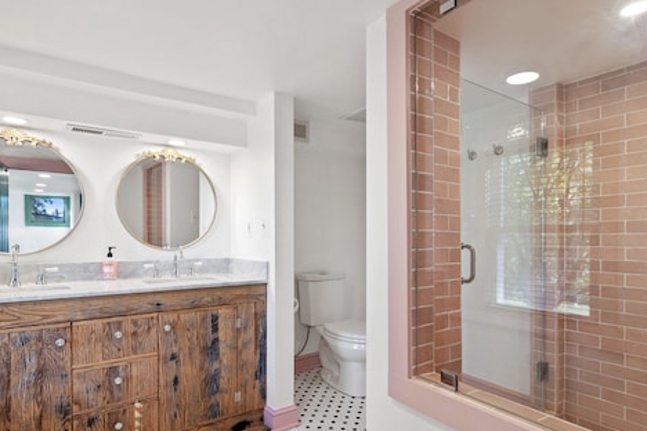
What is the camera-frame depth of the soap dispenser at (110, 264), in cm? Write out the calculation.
Opposite edges: (109, 246), (109, 279)
Physical span across the line of sight ≈ 21.7 cm
Span in the image = 279 − 246 = 33 px
Focal length ≈ 390 px
Distance from the camera = focal length × physical span ÷ span in the image = 390 × 21.7 ÷ 33 = 256.5 cm
